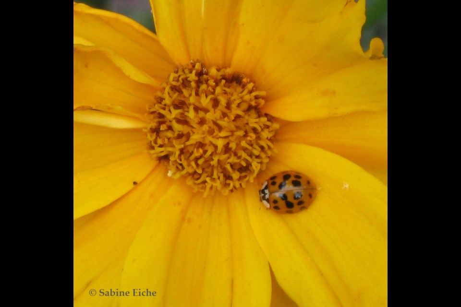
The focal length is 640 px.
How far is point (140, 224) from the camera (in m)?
0.081
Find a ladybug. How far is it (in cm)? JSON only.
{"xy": [288, 192], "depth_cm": 7.6}
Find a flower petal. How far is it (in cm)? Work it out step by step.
Position in the image: (111, 237)
Endpoints: (76, 305), (159, 165)
Size in the image = sqrt((159 - 76)^2 + (305 - 165)^2) = 163 px
Physical size ≈ 2.1 cm
Depth = focal length * physical size / size in the image = 640 * 2.1 / 163 = 8.2 cm
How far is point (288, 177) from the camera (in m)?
0.077
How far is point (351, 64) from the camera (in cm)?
7.2
